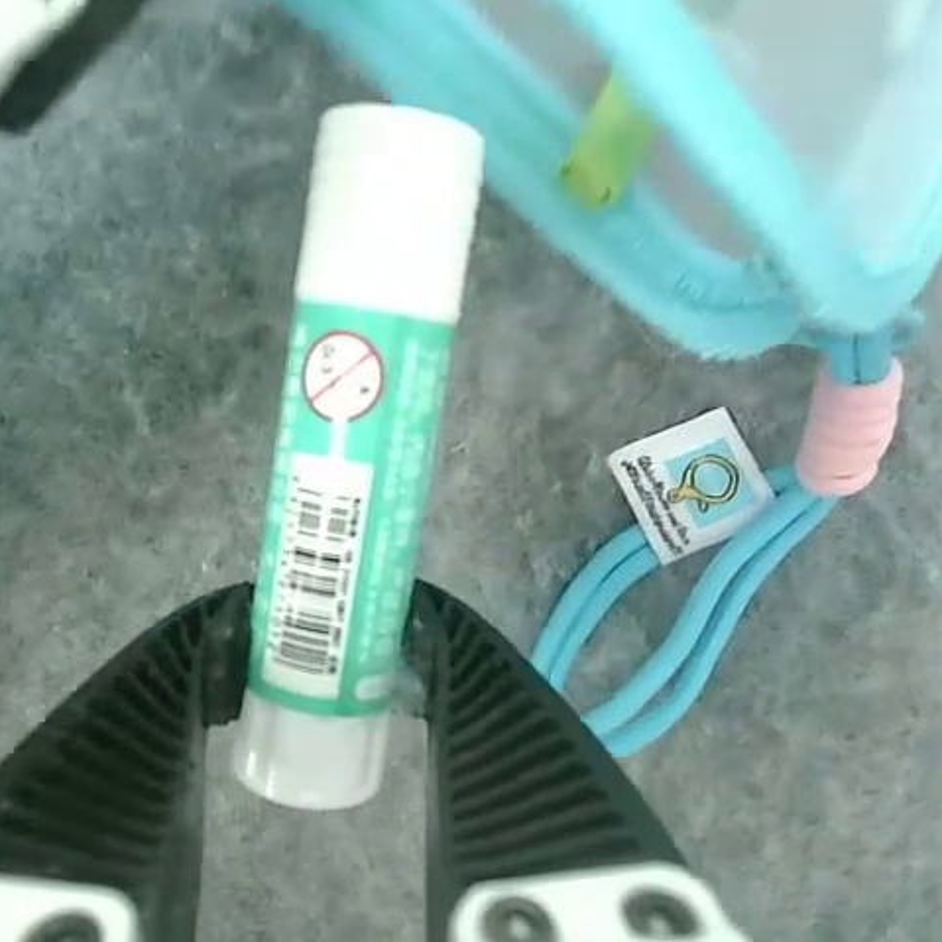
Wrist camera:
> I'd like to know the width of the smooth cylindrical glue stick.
about 2.2 centimetres
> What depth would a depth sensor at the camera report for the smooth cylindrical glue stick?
about 11.0 centimetres
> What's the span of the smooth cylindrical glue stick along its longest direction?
about 9.2 centimetres
